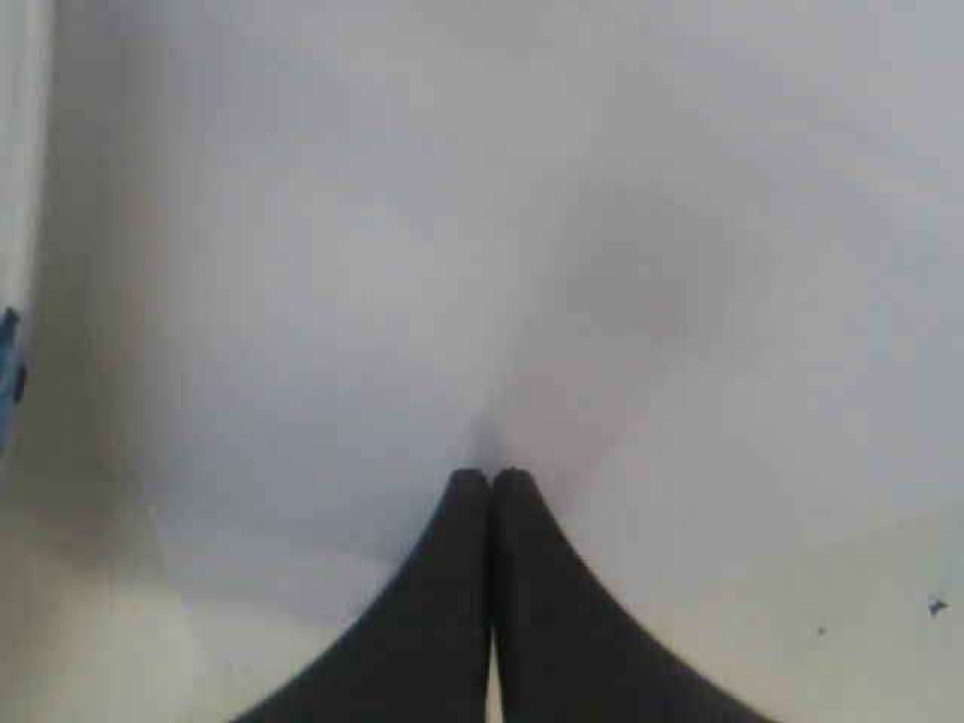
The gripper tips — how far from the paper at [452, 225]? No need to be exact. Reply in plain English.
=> About 49 mm straight-line.
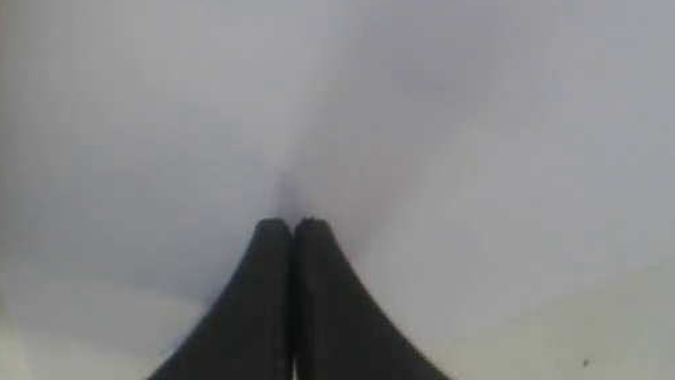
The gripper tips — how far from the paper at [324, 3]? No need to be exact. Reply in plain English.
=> About 49 mm straight-line.
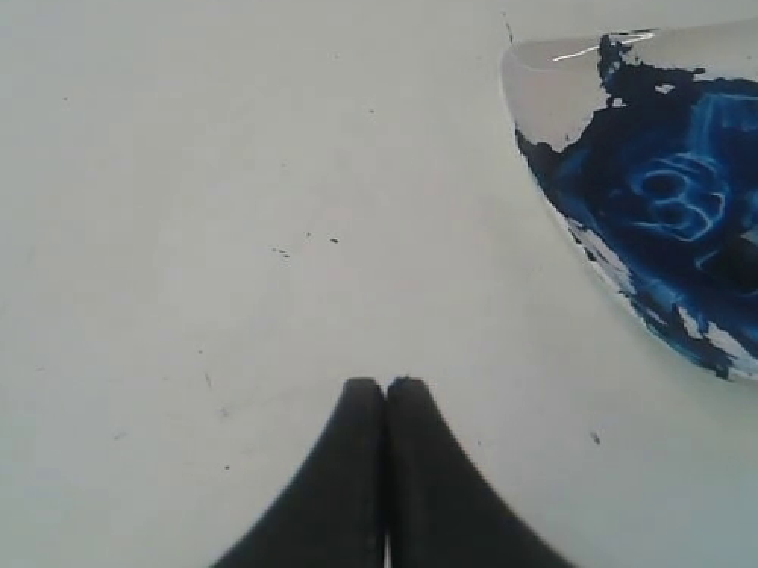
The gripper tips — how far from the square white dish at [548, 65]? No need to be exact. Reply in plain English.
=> About 335 mm straight-line.
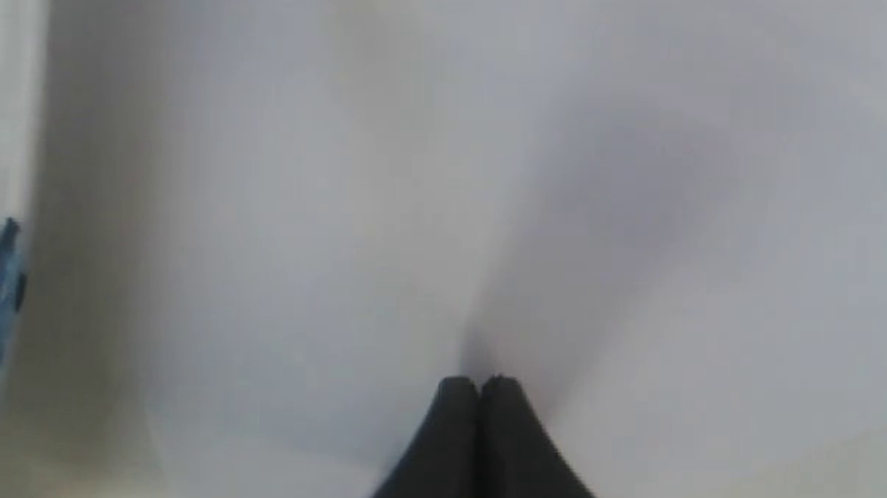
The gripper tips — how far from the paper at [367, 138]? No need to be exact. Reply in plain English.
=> About 52 mm straight-line.
